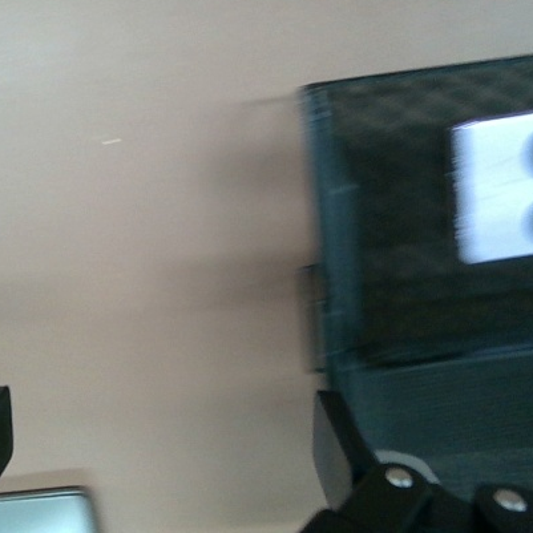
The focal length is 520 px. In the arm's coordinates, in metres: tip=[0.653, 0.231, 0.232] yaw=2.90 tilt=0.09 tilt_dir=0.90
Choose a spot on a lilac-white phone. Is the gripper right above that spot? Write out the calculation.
Lilac-white phone: pixel (531, 180)
Spot straight below the gripper: (196, 232)
Offset right in the picture ≈ 0.247 m
Offset up in the picture ≈ 0.039 m
Picture right, in the arm's axes = (cos(yaw), sin(yaw)) = (cos(2.90), sin(2.90)) = (-0.971, 0.239)
Picture up, in the arm's axes = (-sin(yaw), cos(yaw)) = (-0.239, -0.971)
Move = offset right × picture right + offset up × picture up = 0.247 × (-0.971, 0.239) + 0.039 × (-0.239, -0.971) = (-0.249, 0.021) m
Target = tip + move = (0.653, 0.231) + (-0.249, 0.021) = (0.404, 0.252) m
Length of the move = √((-0.249)² + 0.021²) = 0.250 m
Lined up (within 0.02 m)? 0.250 ≥ 0.02, so no
